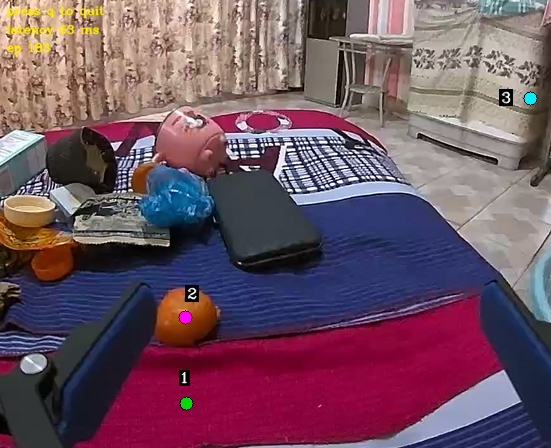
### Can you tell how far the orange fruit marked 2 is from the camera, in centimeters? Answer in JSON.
{"result_cm": 24.8}

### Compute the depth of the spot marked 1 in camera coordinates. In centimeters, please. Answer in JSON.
{"result_cm": 21.2}

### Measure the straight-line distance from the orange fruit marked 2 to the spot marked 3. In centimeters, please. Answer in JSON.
{"result_cm": 197.4}

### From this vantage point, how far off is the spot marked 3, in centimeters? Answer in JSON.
{"result_cm": 157.1}

